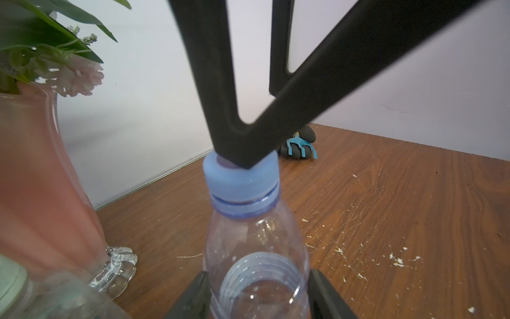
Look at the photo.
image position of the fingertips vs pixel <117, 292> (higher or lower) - Higher.
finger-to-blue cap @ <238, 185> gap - 2.1 inches.
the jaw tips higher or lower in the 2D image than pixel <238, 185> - Lower.
